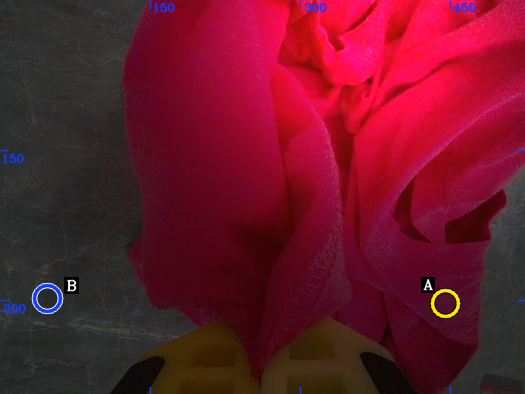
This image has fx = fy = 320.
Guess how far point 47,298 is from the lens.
roughly 6.7 inches
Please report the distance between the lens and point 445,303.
roughly 9.2 inches
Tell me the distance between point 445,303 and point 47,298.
roughly 10.2 inches
